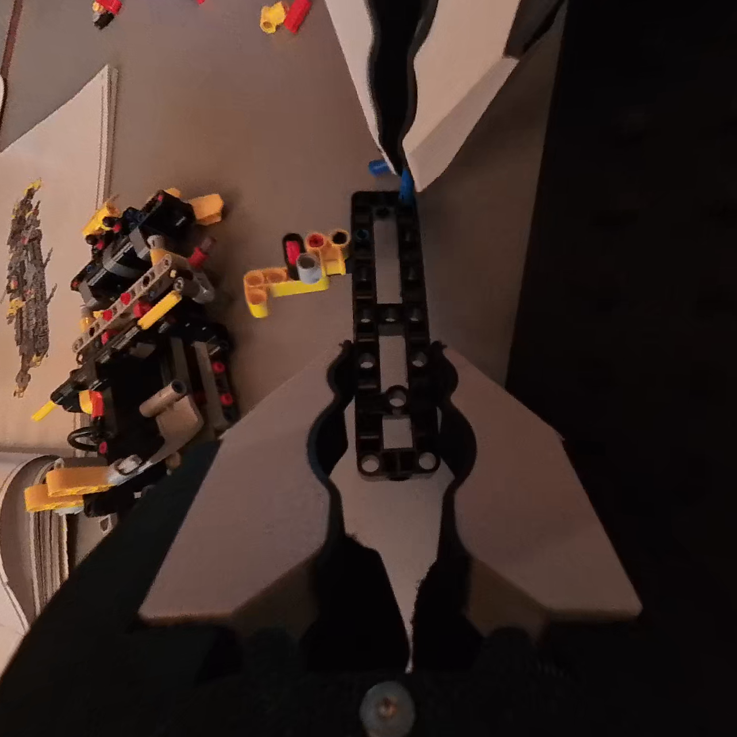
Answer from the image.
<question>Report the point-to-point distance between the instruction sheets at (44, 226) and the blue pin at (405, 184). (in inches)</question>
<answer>12.3 inches</answer>
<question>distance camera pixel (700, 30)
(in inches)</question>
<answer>4.5 inches</answer>
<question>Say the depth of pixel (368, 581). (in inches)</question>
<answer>6.4 inches</answer>
